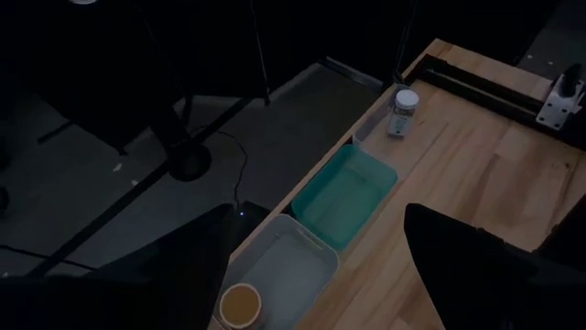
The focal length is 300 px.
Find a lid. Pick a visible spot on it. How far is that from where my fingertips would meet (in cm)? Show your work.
Where the fingertips would meet: at (322, 219), depth ~ 11.0 cm
Lid: at (407, 97), depth ~ 60.7 cm
Forward = object depth - fingertip depth = 60.7 - 11.0 = 49.7 cm
Right of the fingertips ~ 22.2 cm
Down from the fingertips ~ -16.3 cm
Straight-line distance = sqrt(forward**2 + right**2 + down**2) = sqrt(49.7**2 + 22.2**2 + (-16.3)**2) = 56.8 cm
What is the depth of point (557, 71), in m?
1.949
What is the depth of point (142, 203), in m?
1.612
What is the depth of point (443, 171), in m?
0.633
